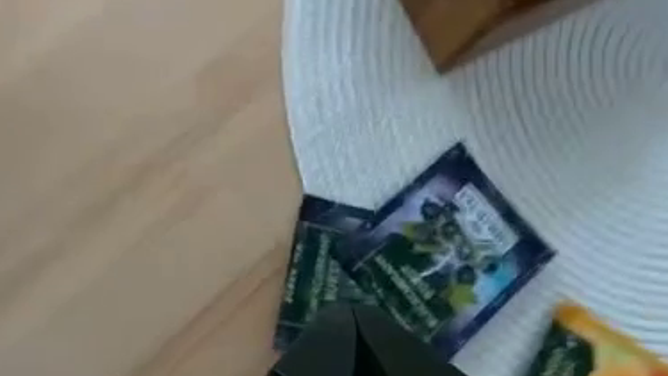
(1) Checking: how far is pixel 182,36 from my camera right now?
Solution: 25.0cm
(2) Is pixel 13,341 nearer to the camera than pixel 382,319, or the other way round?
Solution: Pixel 382,319
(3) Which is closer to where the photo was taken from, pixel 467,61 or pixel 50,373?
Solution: Pixel 50,373
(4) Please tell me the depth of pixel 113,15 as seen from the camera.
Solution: 24.6cm
